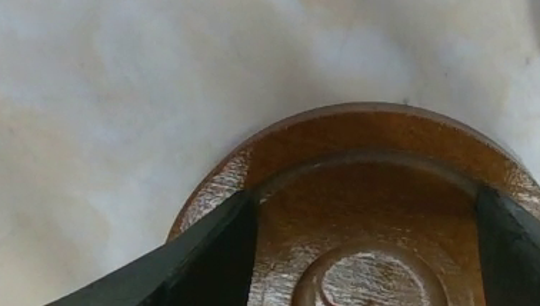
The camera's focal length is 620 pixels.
**Can you measure the surface at x=76, y=216 to the surface at x=486, y=55 (inches)? Number only.**
4.6

**Can you measure the surface at x=36, y=15 to the surface at x=376, y=3 (inches)? Number only.**
3.3

**Can you measure the surface at x=353, y=193 to the surface at x=149, y=195 (inches)? Number only.**
2.3

**Farther one, the surface at x=486, y=55 or the surface at x=76, y=216?**
surface at x=76, y=216

**the surface at x=353, y=193 further from lens than the surface at x=149, y=195
Reply YES or NO.**
NO

